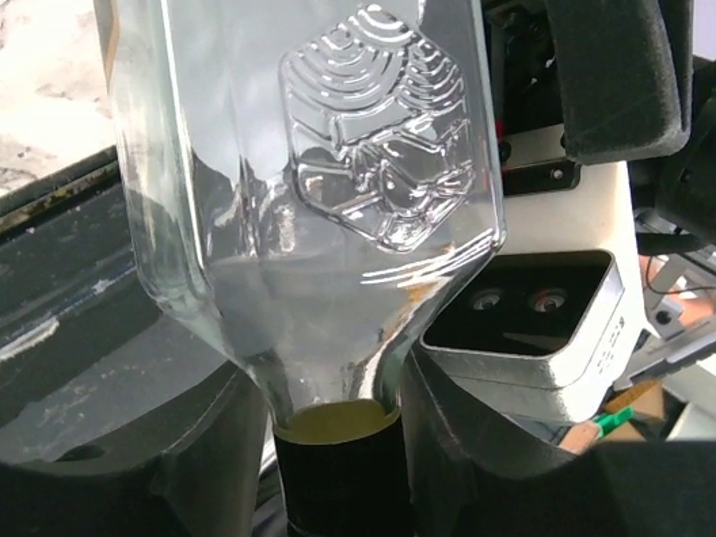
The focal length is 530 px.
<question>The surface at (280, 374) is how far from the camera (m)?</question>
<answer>0.104</answer>
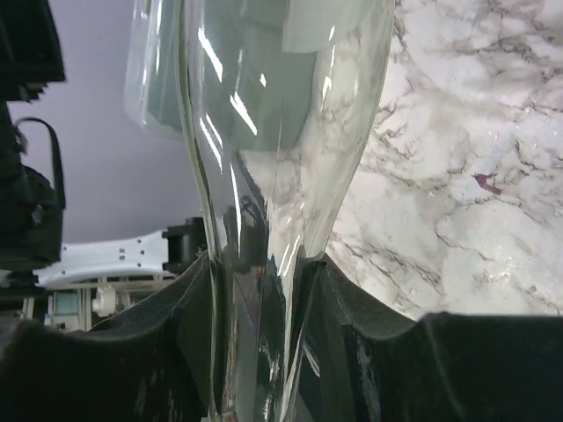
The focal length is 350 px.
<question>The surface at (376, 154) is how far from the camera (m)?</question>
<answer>0.381</answer>
